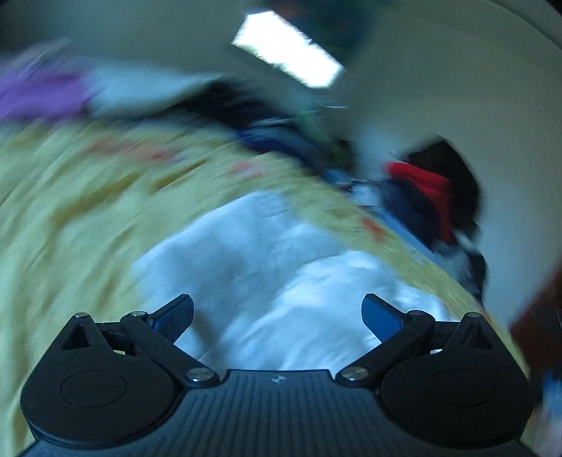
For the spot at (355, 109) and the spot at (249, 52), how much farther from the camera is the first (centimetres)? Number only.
96.7
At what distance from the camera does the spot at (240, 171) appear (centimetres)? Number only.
53.7
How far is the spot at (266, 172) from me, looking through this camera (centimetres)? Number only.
57.7
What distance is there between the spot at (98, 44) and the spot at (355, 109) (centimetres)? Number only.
262.1
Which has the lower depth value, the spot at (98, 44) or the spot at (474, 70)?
spot at (98, 44)
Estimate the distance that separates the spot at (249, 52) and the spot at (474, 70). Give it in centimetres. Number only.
221.1
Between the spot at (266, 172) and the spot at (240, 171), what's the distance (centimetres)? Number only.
6.6
